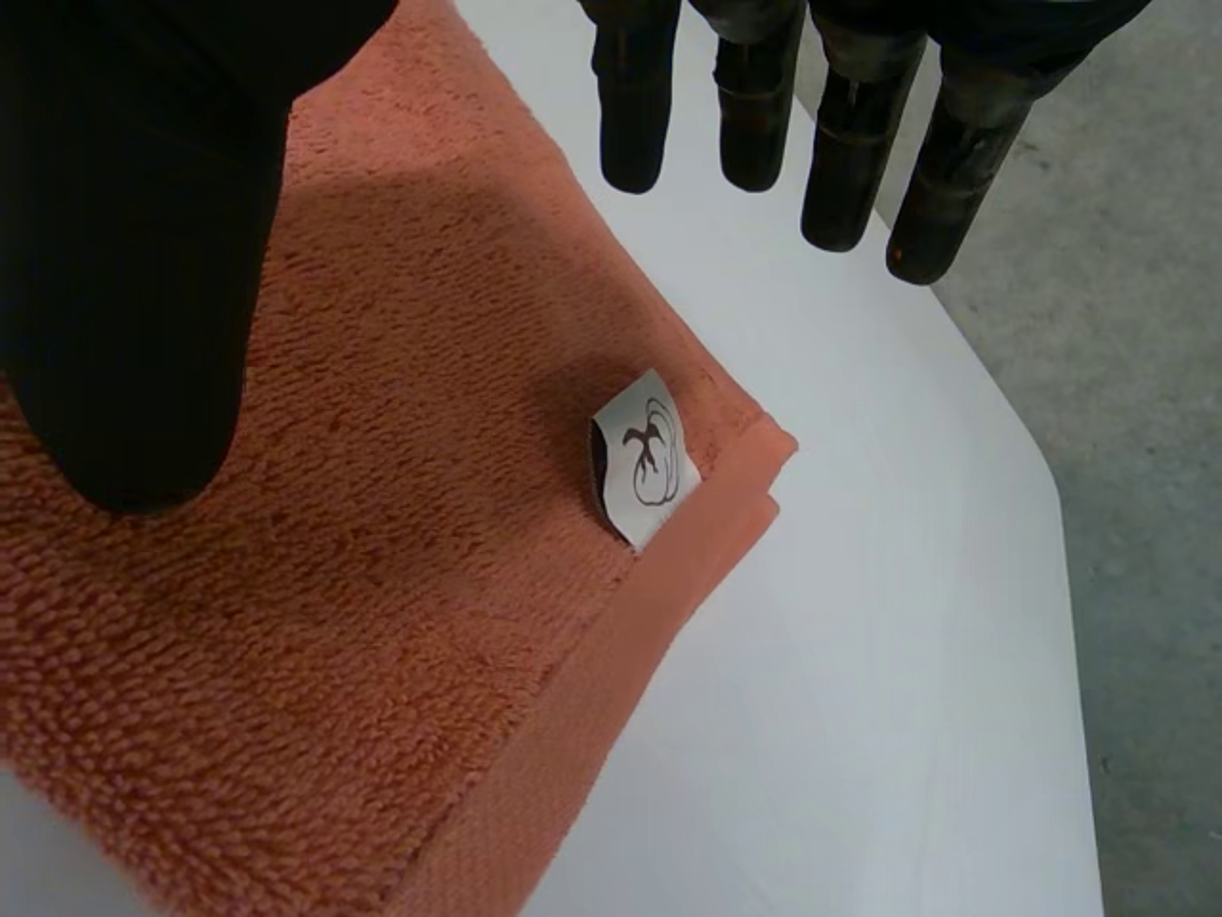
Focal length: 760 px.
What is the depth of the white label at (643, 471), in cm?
18.6
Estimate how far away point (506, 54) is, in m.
0.258
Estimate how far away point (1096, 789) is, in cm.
75.7
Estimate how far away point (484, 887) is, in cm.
10.5
